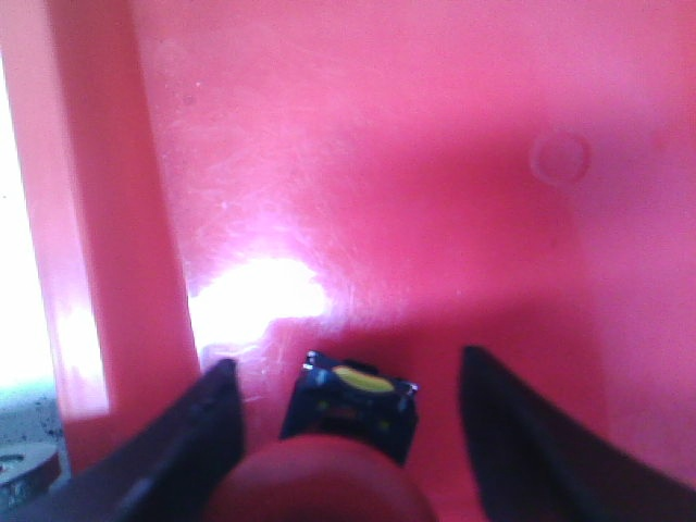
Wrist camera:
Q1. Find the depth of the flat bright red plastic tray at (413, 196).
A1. The depth of the flat bright red plastic tray at (413, 196) is 0.157 metres.

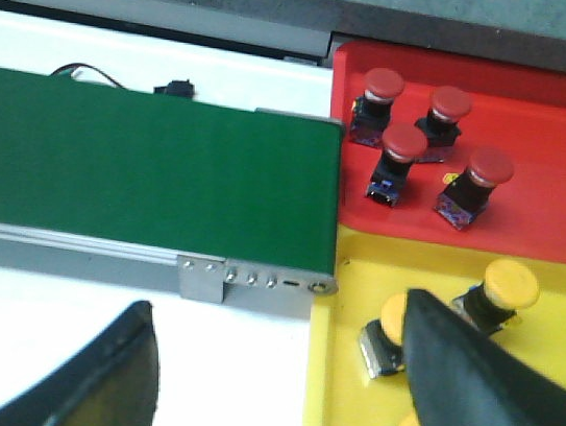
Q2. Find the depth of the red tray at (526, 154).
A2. The depth of the red tray at (526, 154) is 0.540 metres.

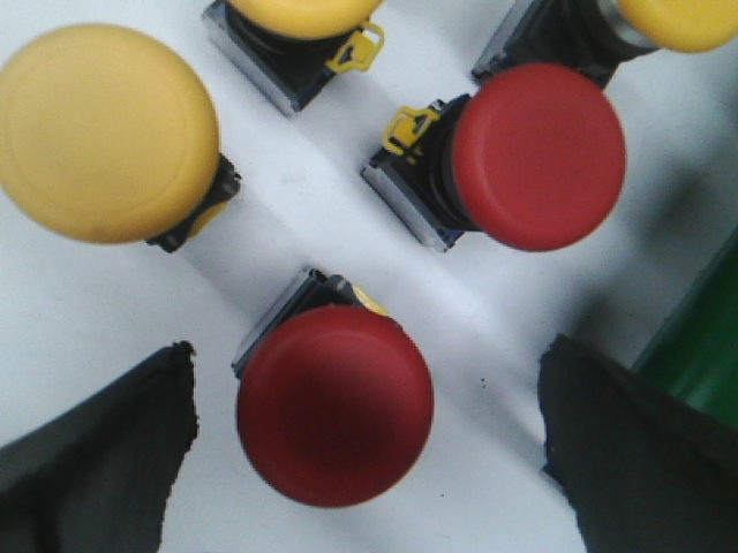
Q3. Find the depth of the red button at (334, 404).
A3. The depth of the red button at (334, 404) is 0.107 metres.

